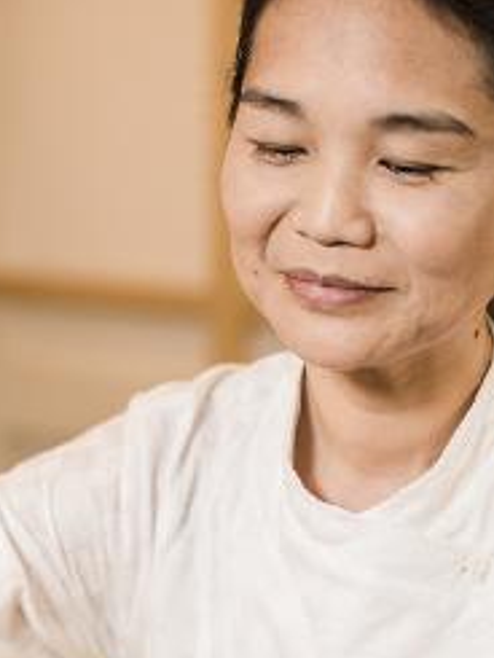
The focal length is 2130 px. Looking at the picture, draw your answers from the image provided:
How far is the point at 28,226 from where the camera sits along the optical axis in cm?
580

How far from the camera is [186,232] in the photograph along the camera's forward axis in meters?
5.37

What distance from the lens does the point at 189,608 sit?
5.84ft

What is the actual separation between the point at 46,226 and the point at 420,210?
13.9ft

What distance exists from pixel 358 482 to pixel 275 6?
38 centimetres

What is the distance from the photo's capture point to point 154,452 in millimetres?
1815

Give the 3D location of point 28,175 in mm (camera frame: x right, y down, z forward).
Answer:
(-591, -412, 5789)

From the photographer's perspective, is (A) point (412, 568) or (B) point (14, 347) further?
(B) point (14, 347)

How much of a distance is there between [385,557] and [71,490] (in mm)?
305

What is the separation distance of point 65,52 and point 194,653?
4034mm

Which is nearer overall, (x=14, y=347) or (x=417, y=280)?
(x=417, y=280)

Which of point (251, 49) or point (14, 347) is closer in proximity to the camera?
point (251, 49)

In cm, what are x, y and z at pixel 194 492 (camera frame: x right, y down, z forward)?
(-4, 14, 180)

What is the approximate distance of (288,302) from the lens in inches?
63.5

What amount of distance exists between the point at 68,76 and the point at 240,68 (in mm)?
3966

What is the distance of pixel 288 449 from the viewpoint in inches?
69.2

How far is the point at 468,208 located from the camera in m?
1.58

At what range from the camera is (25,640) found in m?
1.83

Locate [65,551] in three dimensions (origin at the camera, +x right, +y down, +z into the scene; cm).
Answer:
(-15, 19, 181)

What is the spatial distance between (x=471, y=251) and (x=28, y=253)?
14.1ft

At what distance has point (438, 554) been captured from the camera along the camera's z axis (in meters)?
1.65
